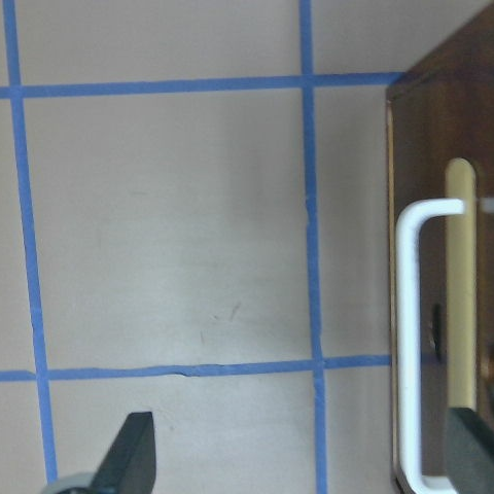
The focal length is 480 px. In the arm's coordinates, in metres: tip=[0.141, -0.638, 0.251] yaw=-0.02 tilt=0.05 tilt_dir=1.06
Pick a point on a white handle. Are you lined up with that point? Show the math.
White handle: pixel (418, 211)
Going straight down, the gripper lands at: (269, 295)
Gap right in the picture ≈ 0.072 m
Gap up in the picture ≈ 0.069 m
Picture right, in the arm's axes = (cos(yaw), sin(yaw)) = (cos(-0.02), sin(-0.02)) = (1.000, -0.020)
Picture up, in the arm's axes = (-sin(yaw), cos(yaw)) = (0.020, 1.000)
Move = gap right * picture right + gap up * picture up = 0.072 * (1.000, -0.020) + 0.069 * (0.020, 1.000) = (0.073, 0.068) m
Goal = tip + move = (0.141, -0.638) + (0.073, 0.068) = (0.214, -0.570) m
Distance to move = sqrt(0.073^2 + 0.068^2) = 0.100 m
Lined up (within 0.02 m)? 0.100 >= 0.02, so no
